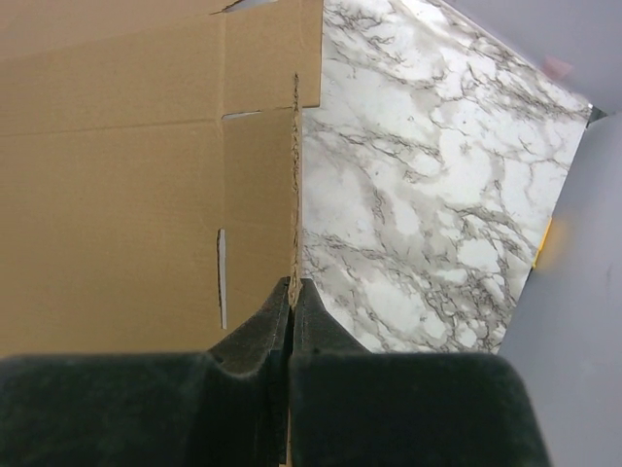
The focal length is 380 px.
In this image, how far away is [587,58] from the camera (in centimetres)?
47.3

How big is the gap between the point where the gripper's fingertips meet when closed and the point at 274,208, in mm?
55

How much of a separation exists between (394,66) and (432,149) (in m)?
0.112

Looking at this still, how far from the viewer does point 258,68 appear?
18.9 centimetres

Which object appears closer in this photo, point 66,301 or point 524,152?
point 66,301

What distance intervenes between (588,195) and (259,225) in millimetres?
475

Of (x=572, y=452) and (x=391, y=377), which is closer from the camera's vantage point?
(x=391, y=377)

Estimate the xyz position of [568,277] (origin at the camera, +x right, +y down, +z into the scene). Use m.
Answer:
(0.297, 0.048, 0.441)

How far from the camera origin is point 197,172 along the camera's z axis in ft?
0.675

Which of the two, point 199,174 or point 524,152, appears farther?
point 524,152

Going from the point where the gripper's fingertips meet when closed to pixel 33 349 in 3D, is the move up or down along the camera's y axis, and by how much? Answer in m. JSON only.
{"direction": "down", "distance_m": 0.052}

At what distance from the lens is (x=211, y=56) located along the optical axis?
0.646 ft

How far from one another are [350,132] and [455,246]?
0.598 ft

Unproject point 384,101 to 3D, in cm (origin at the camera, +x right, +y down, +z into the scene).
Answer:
(8.4, -16.1, 45.6)

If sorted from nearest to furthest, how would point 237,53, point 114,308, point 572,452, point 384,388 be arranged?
1. point 384,388
2. point 237,53
3. point 114,308
4. point 572,452

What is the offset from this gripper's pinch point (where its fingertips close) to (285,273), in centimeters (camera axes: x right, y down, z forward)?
(-0.8, -0.1, 4.0)

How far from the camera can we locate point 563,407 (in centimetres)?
36.6

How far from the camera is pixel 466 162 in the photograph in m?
0.469

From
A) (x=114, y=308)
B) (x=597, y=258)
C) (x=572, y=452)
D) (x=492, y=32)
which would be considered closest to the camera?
(x=114, y=308)

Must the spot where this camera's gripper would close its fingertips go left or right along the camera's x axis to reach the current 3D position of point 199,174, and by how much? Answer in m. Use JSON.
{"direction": "left", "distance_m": 0.056}

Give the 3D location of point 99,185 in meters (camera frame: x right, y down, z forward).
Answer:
(-0.128, -0.030, 0.225)

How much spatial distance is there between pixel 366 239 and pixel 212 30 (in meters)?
0.281

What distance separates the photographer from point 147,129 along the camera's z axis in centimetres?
21.2

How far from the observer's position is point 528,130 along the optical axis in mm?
494

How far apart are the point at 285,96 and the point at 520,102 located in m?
0.436

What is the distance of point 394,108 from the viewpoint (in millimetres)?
457
